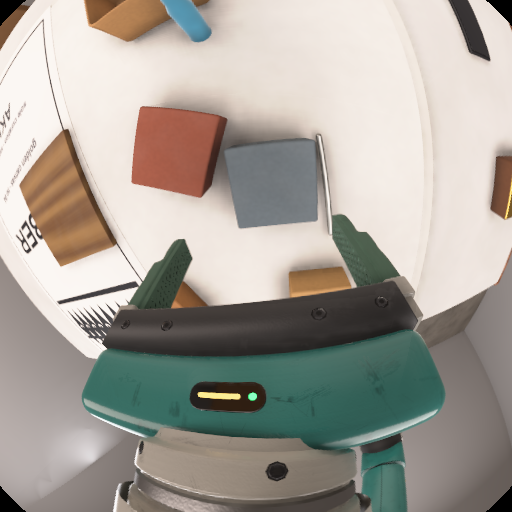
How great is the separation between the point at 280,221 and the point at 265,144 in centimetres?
8.4

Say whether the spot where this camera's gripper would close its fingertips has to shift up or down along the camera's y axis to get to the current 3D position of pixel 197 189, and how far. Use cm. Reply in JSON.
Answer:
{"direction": "up", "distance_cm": 5.6}

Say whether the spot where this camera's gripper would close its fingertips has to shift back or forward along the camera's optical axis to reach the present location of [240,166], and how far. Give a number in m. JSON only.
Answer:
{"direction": "forward", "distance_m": 0.038}

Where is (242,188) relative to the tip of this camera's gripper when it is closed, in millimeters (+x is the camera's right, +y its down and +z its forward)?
(-15, -55, 51)

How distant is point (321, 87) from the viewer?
0.572 feet

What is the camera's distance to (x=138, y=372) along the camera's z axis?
4.9 centimetres

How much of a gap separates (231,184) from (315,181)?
0.085 metres

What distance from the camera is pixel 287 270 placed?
1.059 ft

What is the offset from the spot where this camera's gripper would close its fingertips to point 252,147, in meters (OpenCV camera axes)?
(-0.005, -0.090, 0.027)

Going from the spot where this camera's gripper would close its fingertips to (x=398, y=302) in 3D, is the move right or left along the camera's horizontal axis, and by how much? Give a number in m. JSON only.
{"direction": "right", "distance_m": 0.043}

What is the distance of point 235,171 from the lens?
0.193 metres

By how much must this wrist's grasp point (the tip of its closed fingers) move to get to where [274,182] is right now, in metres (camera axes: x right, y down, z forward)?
(0.017, -0.060, 0.046)

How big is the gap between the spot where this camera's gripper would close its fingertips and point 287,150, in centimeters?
9.6

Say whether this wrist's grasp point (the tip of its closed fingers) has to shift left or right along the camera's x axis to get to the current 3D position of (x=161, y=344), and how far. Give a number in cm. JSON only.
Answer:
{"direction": "left", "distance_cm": 3.2}

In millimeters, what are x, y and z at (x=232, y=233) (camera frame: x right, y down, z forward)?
(-33, -32, 289)

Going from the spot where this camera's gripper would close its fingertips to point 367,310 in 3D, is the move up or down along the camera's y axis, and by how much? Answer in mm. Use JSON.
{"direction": "down", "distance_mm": 30}

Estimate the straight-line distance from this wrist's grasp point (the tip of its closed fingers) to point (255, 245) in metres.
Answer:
0.147

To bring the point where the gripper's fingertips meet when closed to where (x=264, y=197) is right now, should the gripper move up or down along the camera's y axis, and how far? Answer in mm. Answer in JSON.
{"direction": "up", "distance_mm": 47}

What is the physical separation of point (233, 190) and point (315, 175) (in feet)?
0.278

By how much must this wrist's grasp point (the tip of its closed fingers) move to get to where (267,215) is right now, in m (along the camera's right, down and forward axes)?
(0.011, -0.030, 0.067)
